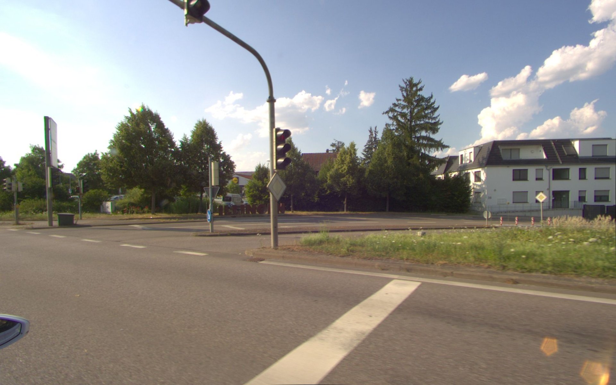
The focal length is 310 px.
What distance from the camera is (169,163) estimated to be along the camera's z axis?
27990mm

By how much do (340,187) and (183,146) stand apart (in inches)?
683

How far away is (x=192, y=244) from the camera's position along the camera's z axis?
37.2 ft

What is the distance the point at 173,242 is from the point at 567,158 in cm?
5077

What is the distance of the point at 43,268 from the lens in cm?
725

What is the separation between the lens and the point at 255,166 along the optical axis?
141ft

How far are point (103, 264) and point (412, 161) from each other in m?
39.2

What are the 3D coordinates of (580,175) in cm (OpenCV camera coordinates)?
(3647, -298, 4221)

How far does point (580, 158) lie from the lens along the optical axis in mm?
42400

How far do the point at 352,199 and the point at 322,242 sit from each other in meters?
31.4

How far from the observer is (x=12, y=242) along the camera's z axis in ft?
39.5

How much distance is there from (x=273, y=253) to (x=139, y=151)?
28.2 meters

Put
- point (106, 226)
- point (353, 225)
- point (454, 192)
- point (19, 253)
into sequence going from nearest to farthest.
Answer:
point (19, 253) → point (106, 226) → point (353, 225) → point (454, 192)

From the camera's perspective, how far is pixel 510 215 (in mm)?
41477

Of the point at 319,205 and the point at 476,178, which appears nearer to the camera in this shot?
the point at 319,205

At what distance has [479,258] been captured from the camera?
6.73 metres

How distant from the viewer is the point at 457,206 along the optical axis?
40.5 m

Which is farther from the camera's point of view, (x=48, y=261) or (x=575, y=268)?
(x=48, y=261)

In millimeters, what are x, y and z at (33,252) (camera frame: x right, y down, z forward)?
(-8322, 1586, 9538)

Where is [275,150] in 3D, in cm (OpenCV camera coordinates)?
(-92, -128, 881)

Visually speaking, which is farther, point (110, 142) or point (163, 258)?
point (110, 142)

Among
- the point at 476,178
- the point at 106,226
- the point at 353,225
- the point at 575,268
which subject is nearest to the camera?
the point at 575,268

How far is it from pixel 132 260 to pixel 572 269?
31.4ft
